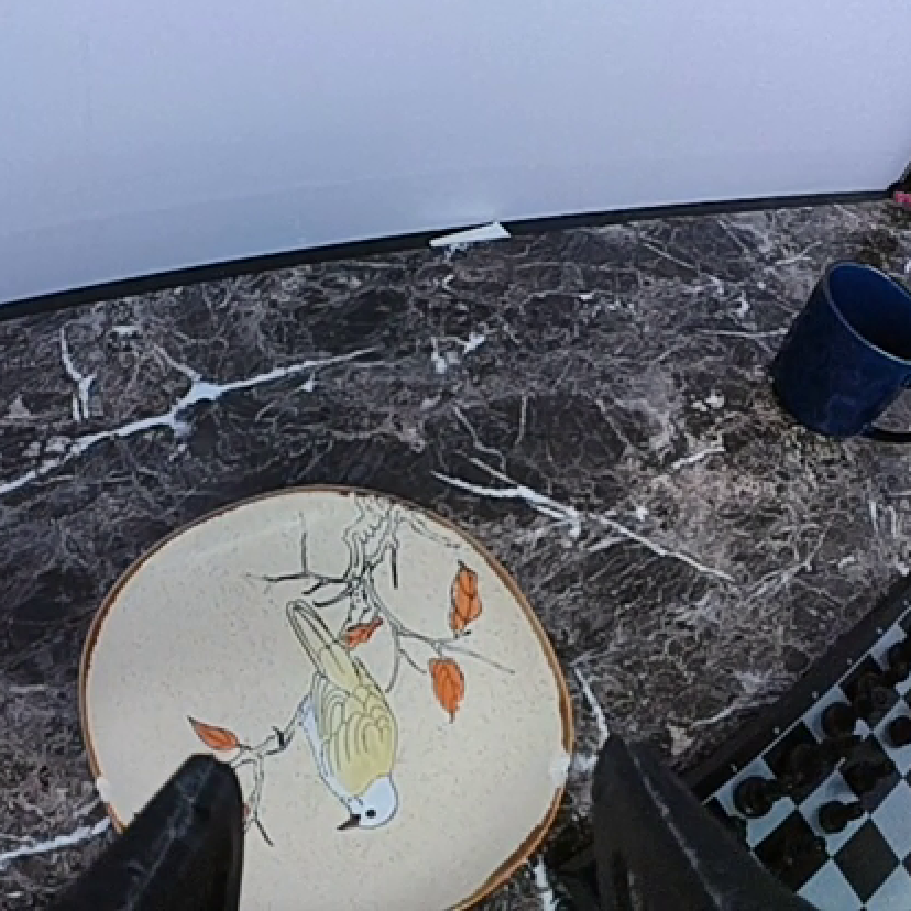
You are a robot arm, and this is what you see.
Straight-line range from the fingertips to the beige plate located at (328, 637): 9.2 inches.
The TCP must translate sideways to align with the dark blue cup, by 10.0 inches right.
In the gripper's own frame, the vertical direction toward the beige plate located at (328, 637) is down.
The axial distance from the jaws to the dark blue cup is 12.8 inches.
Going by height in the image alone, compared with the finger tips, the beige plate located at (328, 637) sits higher.
